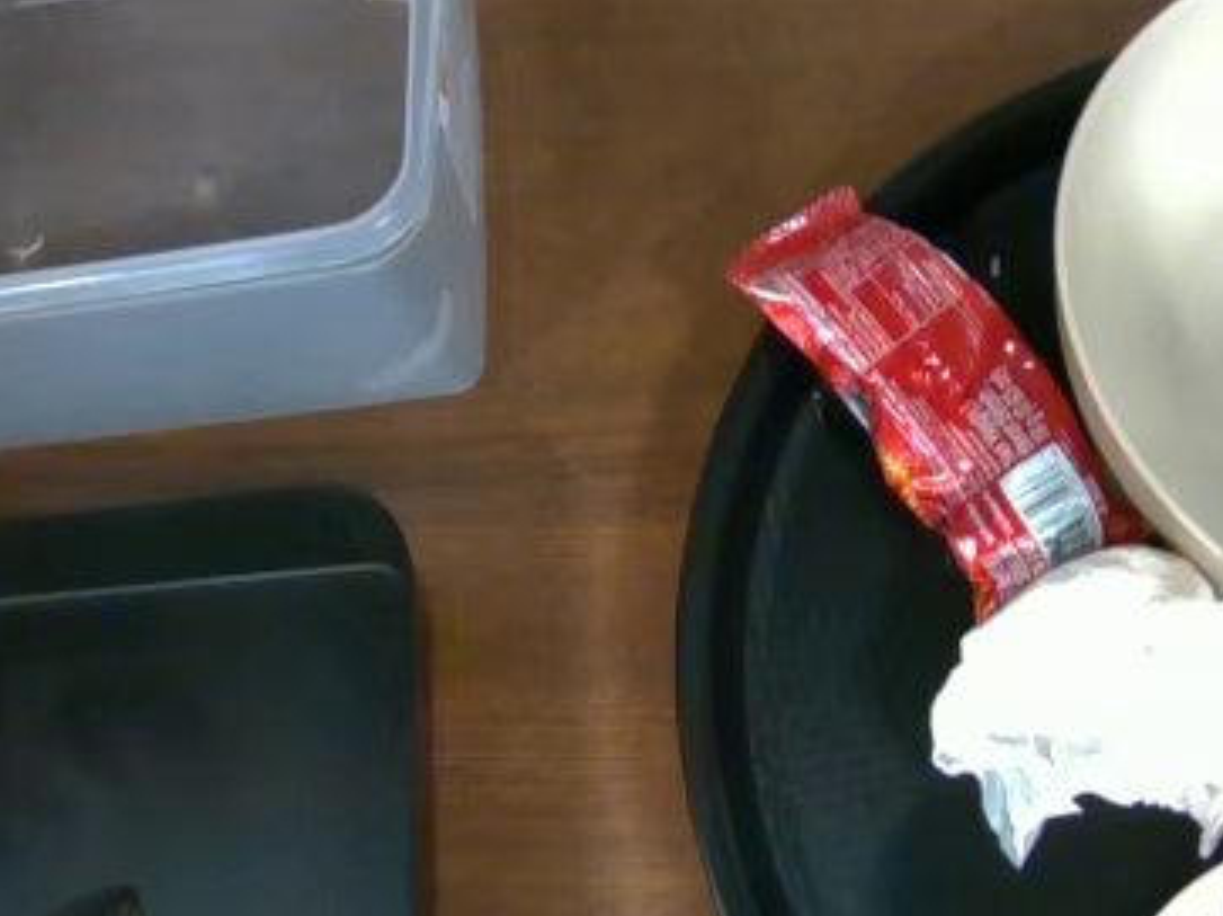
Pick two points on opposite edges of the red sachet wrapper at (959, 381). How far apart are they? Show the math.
Real size ≈ 4.4 cm
Edge pixels: (877, 443), (1021, 336)
Size in the image = √((1021 − 877)² + (443 − 336)²) = 179 px
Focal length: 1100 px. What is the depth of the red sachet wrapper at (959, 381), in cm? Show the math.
Distance from the camera = focal length × real size / size in the image = 1100 × 4.4 / 179 = 27.0 cm
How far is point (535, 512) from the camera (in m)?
0.303
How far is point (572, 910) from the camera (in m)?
0.271
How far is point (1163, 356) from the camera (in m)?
0.293
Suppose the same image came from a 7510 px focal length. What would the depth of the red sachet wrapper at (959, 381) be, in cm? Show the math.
Distance from the camera = focal length × real size / size in the image = 7510 × 4.4 / 179 = 184.6 cm
